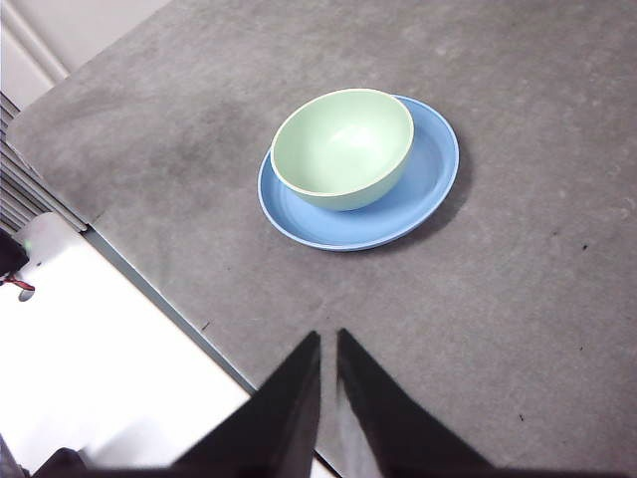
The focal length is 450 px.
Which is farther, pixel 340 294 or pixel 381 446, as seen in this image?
pixel 340 294

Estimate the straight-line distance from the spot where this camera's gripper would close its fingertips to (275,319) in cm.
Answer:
27.7

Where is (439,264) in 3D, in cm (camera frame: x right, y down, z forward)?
(9.6, 2.3, 38.3)

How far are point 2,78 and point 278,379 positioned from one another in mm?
1513

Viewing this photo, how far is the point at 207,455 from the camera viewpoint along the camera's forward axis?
6.9 cm

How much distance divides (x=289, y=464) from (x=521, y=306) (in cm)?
31.2

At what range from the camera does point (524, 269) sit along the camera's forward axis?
362 millimetres

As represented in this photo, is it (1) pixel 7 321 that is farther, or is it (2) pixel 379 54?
(2) pixel 379 54

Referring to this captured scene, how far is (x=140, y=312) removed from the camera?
0.43 m

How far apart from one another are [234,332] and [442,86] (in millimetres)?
346

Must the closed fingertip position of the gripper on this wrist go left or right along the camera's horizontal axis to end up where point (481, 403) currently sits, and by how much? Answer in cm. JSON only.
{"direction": "right", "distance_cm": 10.8}

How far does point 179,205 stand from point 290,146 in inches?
5.87

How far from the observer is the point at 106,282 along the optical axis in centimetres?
46.0

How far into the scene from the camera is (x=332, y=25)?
622 mm

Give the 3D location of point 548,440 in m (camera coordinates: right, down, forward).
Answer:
(0.146, 0.133, 0.296)

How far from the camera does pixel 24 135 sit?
65.5 cm

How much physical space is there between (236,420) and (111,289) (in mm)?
425

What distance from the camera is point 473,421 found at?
0.31 m

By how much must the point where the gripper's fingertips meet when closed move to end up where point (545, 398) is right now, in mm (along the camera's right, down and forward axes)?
(150, 81, 186)

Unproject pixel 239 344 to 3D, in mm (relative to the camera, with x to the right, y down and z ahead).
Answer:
(-75, 92, 389)

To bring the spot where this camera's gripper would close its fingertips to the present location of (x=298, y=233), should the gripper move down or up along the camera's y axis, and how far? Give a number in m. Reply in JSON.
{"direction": "up", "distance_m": 0.034}

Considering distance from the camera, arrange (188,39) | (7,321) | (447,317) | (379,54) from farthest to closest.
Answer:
(188,39) > (379,54) > (7,321) > (447,317)

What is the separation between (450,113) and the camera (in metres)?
0.48

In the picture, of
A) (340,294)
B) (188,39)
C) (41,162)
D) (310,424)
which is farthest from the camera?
(188,39)

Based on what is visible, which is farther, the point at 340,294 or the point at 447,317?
the point at 340,294

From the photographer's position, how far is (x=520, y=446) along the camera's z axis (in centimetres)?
29.8

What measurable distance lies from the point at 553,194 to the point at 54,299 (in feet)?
1.62
